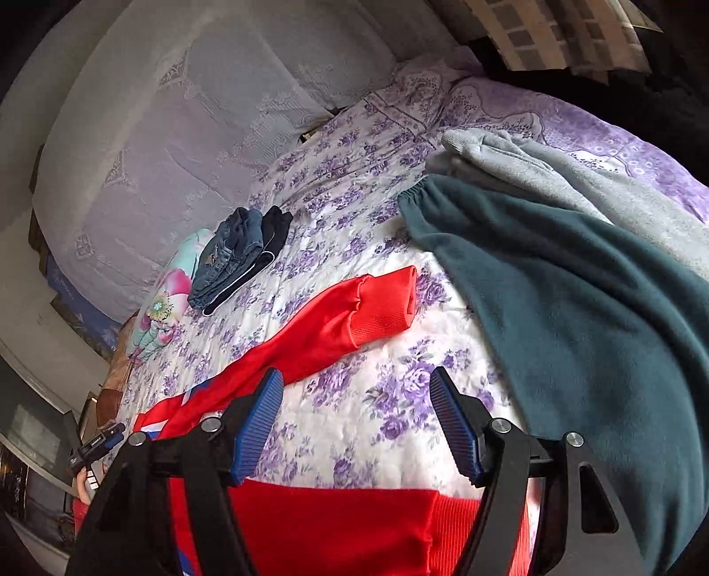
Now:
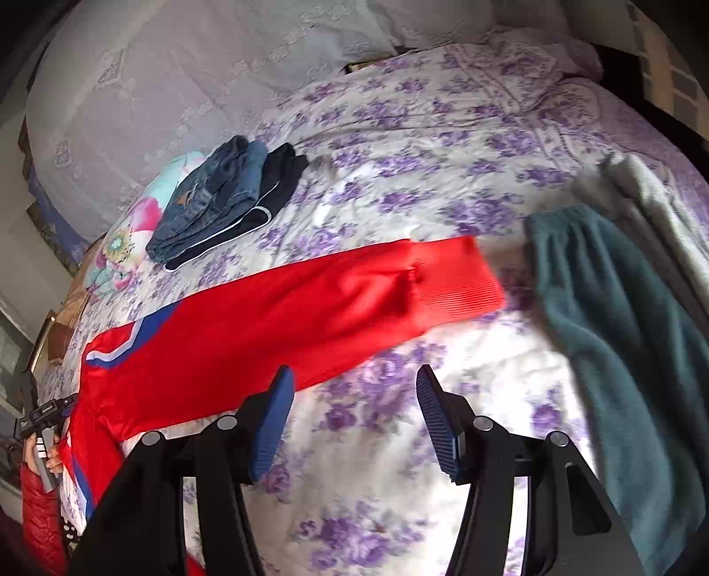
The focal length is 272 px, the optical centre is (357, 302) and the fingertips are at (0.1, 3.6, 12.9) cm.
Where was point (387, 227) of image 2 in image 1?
[340, 236]
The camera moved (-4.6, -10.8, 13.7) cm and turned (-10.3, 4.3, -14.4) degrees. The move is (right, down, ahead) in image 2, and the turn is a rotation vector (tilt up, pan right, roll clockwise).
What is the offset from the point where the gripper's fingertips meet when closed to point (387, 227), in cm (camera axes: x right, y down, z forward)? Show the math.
Match in image 1: (340, 236)
Lens distortion: small
Corrected for the turn = (340, 236) rotated by (10.3, -4.3, 14.4) degrees = (342, 176)
Disparity in y = 176 − 227 = -51 px
Pixels from centre = 176 − 302 = -126 px
Depth = (focal length × move down − pixels from centre × move ahead) ÷ disparity = (272 × (-10.8) − (-126) × 13.7) ÷ (-51) = (-2937.6 − (-1726.2)) ÷ (-51) = -1211.4 ÷ (-51) = 23.8 cm
Right of the camera ≈ 2.7 cm
Down from the camera ≈ -6.8 cm
From the fingertips = (right, down, depth) − fingertips = (2.7, -6.8, 23.8) − (0.1, 3.6, 12.9) = (2.6, -10.4, 10.9) cm
Between the fingers? no
